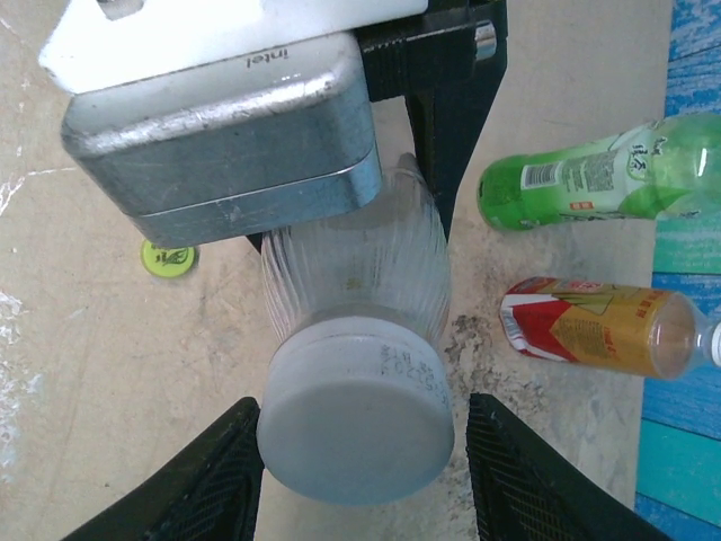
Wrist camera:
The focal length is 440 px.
Q1. Do I correct left or right to get aligned with the yellow-green cap @ (161, 262)?
A1. Left.

Q2. do i go right to grab the bottle @ (642, 331)?
A2. Yes.

Q3. What is the fingertip distance to the white cap @ (356, 422)?
A3. Around 14 mm.

Q4. Given the gripper's current pointing direction, how far ahead of the fingertips is the bottle @ (642, 331)?
A4. Around 184 mm.

Q5. Determine if the end effector, advanced 110 mm along its pointing direction, would still be short of the yellow-green cap @ (161, 262).
A5. Yes.

